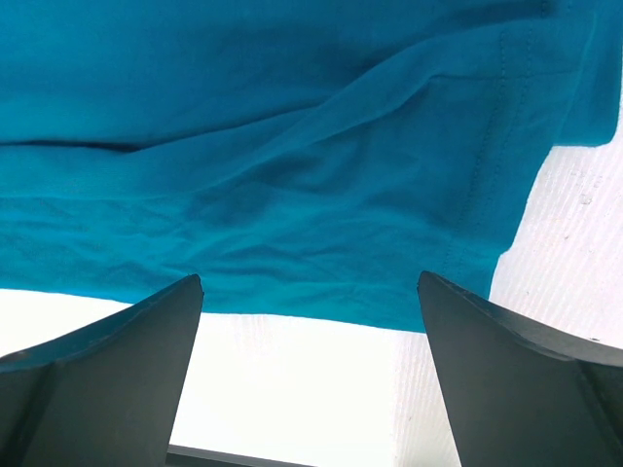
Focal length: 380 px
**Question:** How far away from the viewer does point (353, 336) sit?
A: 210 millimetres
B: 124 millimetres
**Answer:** A

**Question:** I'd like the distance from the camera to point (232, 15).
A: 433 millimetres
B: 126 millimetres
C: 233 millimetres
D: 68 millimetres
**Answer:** B

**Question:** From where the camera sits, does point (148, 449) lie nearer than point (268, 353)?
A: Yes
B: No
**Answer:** A

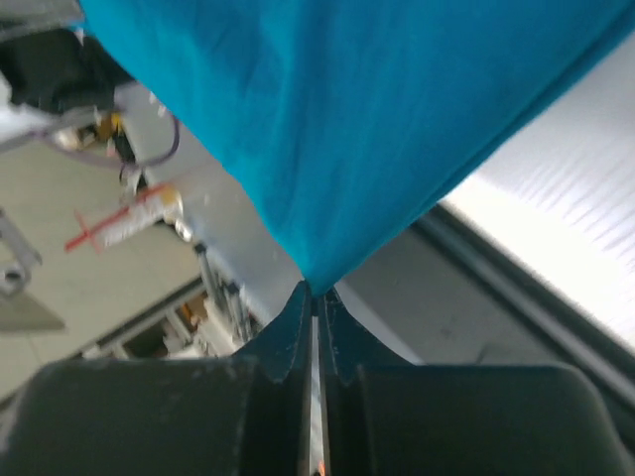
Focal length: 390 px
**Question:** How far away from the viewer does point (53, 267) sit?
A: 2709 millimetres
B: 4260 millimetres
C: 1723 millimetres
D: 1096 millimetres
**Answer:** A

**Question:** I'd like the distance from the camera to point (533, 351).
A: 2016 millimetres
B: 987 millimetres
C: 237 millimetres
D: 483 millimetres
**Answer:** C

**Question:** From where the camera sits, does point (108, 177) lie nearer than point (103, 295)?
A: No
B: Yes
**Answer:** A

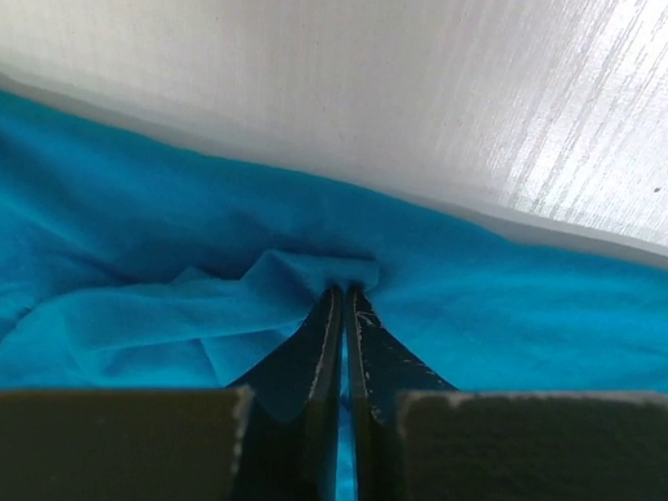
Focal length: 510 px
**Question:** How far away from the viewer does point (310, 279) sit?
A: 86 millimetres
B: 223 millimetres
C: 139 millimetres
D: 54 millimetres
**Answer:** C

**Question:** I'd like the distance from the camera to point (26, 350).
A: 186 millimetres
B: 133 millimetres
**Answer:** A

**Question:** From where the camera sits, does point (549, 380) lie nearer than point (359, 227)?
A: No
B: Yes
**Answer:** A

